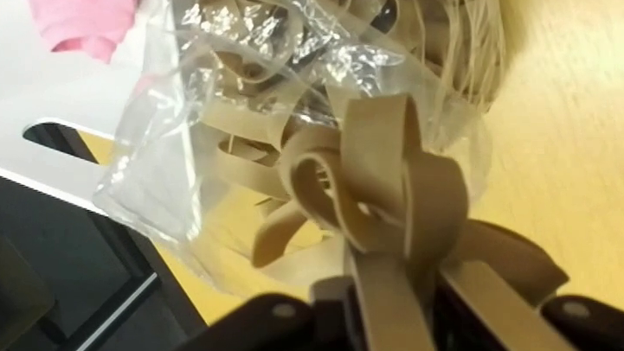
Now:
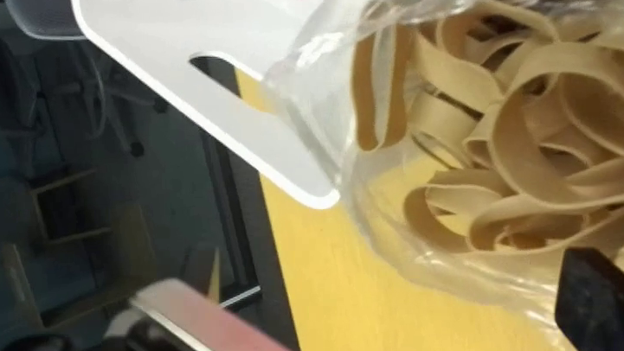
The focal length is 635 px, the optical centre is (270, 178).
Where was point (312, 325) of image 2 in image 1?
[214, 309]
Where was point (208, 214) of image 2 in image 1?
[80, 222]
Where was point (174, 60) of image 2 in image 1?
[6, 134]
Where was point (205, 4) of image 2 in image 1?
[16, 72]
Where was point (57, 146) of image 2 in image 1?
out of view
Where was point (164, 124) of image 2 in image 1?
hidden
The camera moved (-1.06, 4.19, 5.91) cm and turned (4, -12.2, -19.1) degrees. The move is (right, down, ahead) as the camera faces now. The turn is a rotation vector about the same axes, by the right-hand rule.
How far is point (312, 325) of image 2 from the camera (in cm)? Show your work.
In image 1: (214, 309)
Lens distortion: small
Corrected for the turn = (214, 309) rotated by (-4, 12.2, 19.1) degrees = (300, 351)
Shift in y = 351 - 325 = 26 px
Pixels from centre = 351 - 178 = 173 px
Depth = (focal length · move down - pixels from centre · move ahead) / shift = (635 · 4.19 - 173 · 5.91) / 26 = (2660.65 - 1022.43) / 26 = 1638.22 / 26 = 63.0 cm
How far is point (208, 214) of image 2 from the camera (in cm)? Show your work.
In image 1: (80, 222)
Lens distortion: small
Corrected for the turn = (80, 222) rotated by (-4, 12.2, 19.1) degrees = (207, 223)
Shift in y = 223 - 214 = 9 px, too small to triangulate
Depth ≈ 279.6 cm
